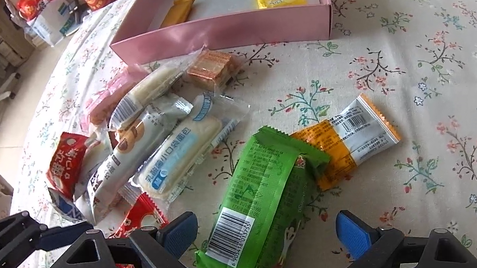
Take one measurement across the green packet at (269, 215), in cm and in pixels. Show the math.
Physical size: about 4.9 cm
Edge pixels: (224, 195), (297, 227)
Size in pixels = sqrt((297 - 224)^2 + (227 - 195)^2) = 80 px
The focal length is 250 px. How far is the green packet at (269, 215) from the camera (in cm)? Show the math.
Distance from the camera = focal length * physical size / size in pixels = 250 * 4.9 / 80 = 15.3 cm
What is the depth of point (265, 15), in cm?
21.0
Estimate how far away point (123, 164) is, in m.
0.193
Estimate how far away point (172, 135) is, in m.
0.200
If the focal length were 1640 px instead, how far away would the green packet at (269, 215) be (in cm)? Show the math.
Distance from the camera = focal length * physical size / size in pixels = 1640 * 4.9 / 80 = 100.5 cm
